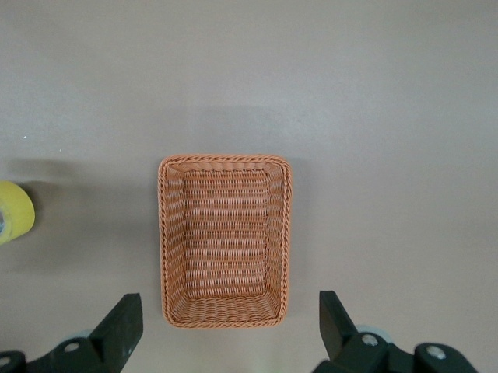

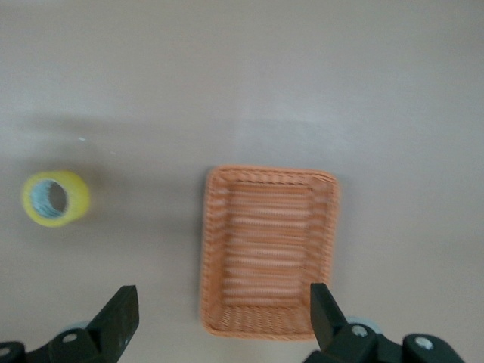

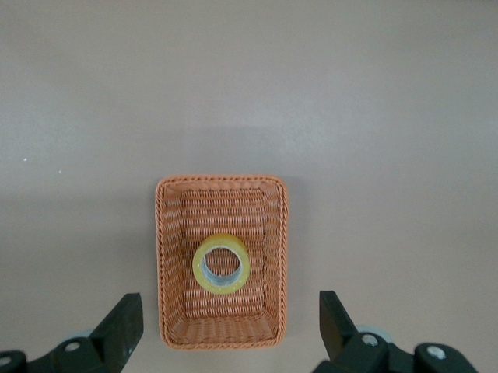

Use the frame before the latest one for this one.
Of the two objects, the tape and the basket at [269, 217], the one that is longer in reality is the basket.
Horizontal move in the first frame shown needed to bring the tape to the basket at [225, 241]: right.
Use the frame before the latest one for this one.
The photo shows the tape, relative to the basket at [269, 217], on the left.
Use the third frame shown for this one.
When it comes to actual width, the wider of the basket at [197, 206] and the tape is the basket.
